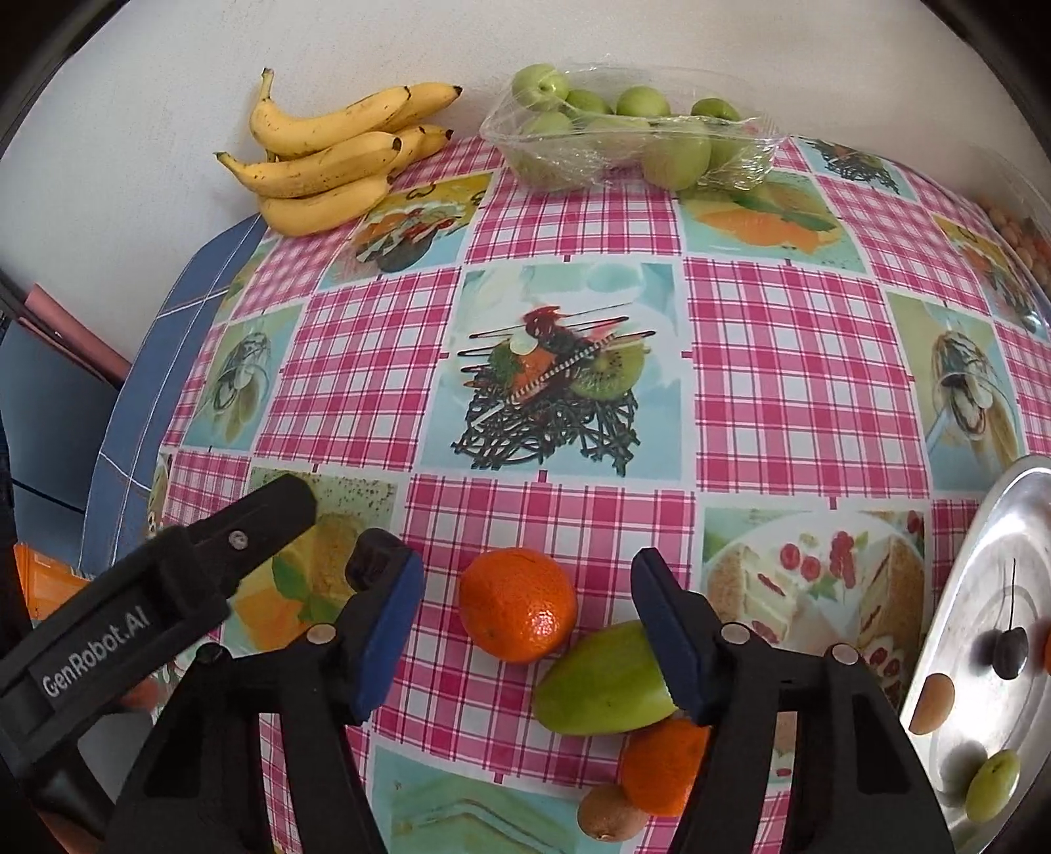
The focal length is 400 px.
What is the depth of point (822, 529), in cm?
12.8
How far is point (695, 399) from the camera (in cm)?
16.1
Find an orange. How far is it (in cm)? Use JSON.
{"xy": [517, 606], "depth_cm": 11.7}
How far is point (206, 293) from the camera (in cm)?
35.1
